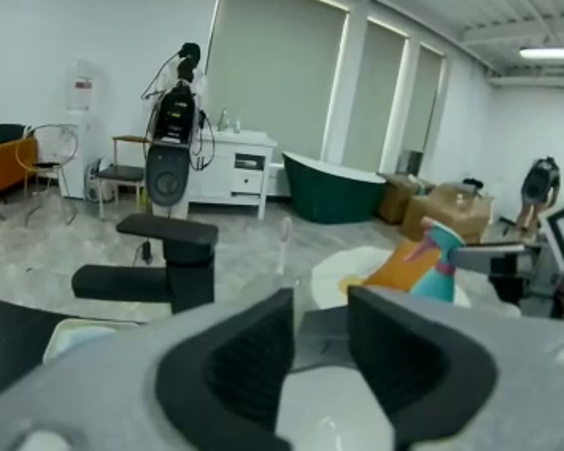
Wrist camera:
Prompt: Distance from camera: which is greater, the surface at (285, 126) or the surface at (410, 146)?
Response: The surface at (410, 146)

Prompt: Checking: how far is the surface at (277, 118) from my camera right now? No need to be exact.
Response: 2.6 meters

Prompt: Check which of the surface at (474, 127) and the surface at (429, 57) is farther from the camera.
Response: The surface at (474, 127)

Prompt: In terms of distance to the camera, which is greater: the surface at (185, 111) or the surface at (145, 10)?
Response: The surface at (145, 10)

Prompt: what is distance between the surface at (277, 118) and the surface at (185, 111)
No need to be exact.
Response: 1.4 meters

